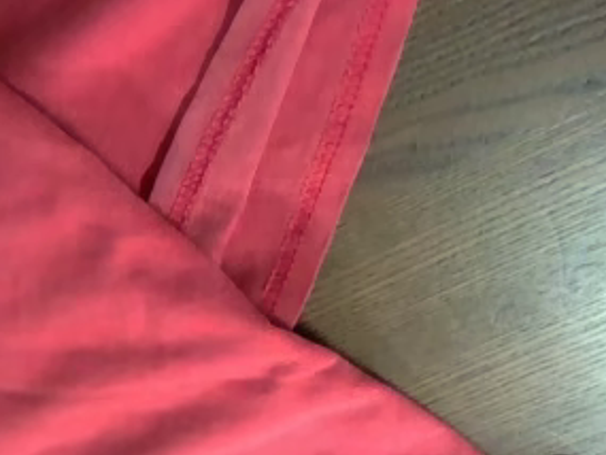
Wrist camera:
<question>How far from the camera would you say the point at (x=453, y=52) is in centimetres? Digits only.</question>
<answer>21.6</answer>
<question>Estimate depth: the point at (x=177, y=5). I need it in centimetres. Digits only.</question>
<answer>20.5</answer>
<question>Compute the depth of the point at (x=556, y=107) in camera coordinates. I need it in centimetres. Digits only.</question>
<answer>22.3</answer>
